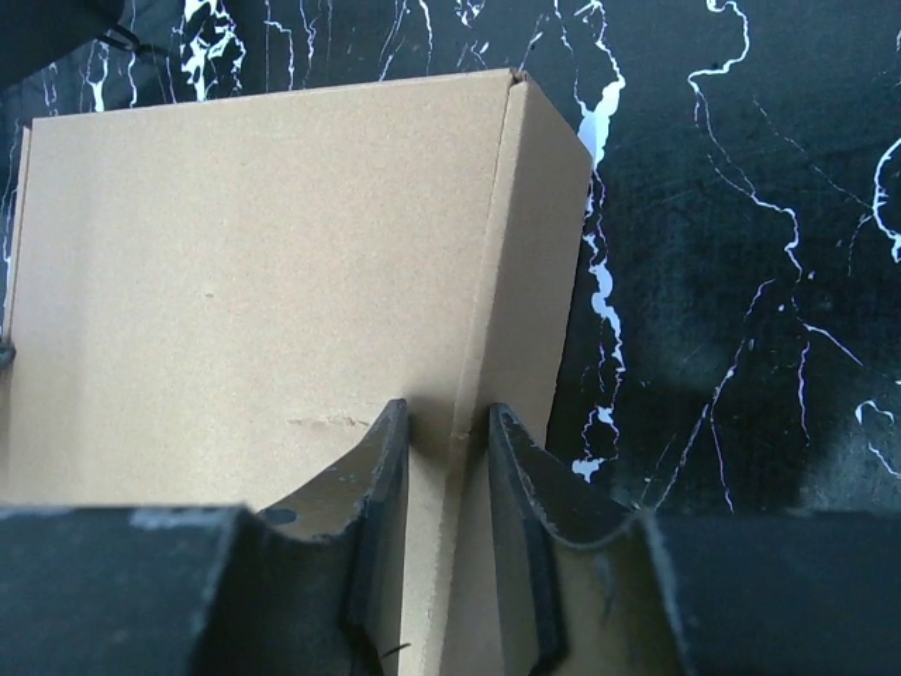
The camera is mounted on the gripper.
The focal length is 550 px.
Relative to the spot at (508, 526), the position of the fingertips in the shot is higher.
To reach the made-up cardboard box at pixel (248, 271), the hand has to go left.
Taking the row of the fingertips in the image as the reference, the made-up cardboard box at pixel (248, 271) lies above it.
